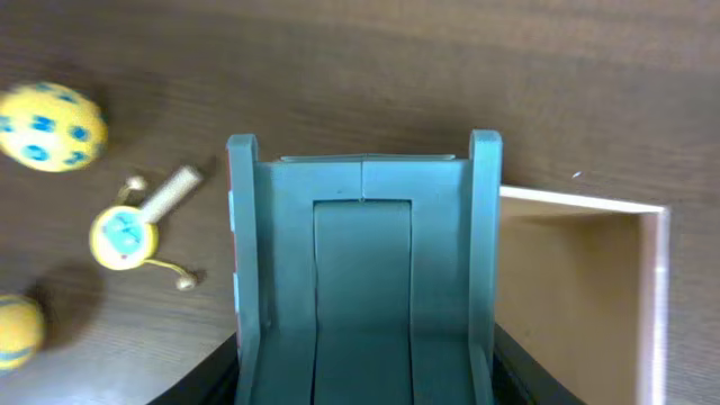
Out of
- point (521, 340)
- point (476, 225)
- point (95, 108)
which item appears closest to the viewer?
point (476, 225)

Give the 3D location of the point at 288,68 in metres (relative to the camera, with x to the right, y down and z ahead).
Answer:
(-0.058, -0.114, 0.311)

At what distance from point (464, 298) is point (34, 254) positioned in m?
0.37

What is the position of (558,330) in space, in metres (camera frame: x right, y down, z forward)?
(0.142, 0.091, 0.256)

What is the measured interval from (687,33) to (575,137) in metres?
0.12

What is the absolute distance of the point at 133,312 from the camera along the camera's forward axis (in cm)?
28.6

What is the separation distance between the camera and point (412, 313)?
7.3 cm

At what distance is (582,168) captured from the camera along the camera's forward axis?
27.6 centimetres

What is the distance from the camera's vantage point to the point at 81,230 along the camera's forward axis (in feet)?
0.99

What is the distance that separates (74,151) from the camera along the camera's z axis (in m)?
0.27

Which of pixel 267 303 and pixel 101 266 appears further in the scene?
pixel 101 266

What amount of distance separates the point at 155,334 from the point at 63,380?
0.265 feet

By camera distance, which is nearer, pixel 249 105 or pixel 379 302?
pixel 379 302

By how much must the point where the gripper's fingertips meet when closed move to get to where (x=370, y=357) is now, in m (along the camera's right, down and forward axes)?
(0.003, -0.004, -0.023)

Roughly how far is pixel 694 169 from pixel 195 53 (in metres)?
0.41

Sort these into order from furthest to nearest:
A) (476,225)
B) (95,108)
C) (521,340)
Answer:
1. (95,108)
2. (521,340)
3. (476,225)

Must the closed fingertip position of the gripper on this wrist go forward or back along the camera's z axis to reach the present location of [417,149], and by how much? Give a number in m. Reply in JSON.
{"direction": "forward", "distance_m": 0.194}

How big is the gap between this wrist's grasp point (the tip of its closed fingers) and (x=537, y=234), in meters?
0.22

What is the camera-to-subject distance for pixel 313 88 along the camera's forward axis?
30.6 cm

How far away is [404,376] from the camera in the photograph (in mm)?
69

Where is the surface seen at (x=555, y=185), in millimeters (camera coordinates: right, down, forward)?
(150, -12, 274)

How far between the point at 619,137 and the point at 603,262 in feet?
0.32

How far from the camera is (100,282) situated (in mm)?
293

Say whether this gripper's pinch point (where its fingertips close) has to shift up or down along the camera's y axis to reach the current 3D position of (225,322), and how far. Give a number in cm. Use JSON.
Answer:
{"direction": "down", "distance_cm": 5.8}

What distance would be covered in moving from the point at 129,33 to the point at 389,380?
15.26 inches

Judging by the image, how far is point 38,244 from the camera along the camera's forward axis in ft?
1.00

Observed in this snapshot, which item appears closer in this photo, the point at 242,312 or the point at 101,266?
the point at 242,312
